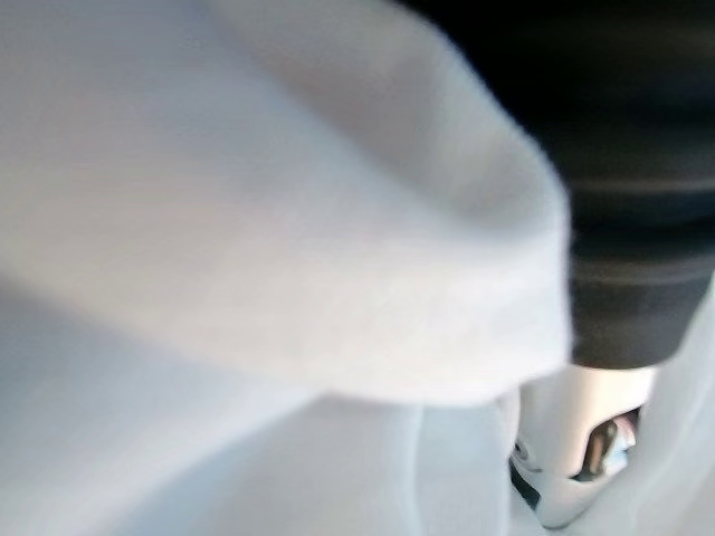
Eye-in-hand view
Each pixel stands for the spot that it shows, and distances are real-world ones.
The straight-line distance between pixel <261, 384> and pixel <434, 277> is 1.3 in.
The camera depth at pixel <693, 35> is 3.0 in.
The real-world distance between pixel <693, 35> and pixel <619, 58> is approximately 0.8 in.
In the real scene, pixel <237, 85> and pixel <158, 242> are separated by 1.4 in, point to point.
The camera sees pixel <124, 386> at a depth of 2.3 in.
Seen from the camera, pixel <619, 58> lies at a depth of 3.0 in.
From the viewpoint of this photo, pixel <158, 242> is 2.9 in away.
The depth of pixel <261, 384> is 2.2 in.
